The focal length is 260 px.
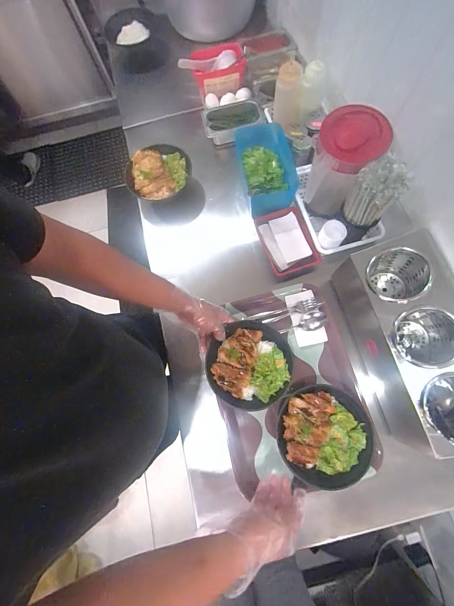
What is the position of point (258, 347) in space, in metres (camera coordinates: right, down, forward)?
(0.070, 0.099, 0.575)

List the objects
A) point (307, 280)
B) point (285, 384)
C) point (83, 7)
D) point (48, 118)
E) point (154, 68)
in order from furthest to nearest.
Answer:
point (48, 118) > point (83, 7) > point (154, 68) > point (307, 280) > point (285, 384)

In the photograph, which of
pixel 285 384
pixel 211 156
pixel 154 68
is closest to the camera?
pixel 285 384

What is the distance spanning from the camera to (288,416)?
51.3cm

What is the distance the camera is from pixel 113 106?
5.535 feet

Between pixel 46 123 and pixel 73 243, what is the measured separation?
2112 millimetres

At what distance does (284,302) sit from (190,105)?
2.701 feet

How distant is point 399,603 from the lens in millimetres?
847

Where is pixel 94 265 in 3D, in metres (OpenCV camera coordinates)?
(-0.227, -0.063, 0.442)

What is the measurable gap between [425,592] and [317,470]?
0.85 m

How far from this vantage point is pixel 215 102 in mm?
836

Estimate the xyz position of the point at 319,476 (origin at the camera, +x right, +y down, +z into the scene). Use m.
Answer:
(0.175, 0.329, 0.488)

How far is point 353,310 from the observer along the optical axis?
25.66 inches

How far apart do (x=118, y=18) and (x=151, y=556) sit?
1.47m

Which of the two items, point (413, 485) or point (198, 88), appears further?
point (198, 88)

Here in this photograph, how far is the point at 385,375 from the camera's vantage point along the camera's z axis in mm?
621

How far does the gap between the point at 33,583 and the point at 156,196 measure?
706mm

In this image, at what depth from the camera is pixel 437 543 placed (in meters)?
0.78

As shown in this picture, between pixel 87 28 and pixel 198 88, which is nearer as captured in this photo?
pixel 198 88

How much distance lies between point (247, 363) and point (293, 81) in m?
0.70

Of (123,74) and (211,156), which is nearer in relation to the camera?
(211,156)

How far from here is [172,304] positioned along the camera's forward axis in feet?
1.68

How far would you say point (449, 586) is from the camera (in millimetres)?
733
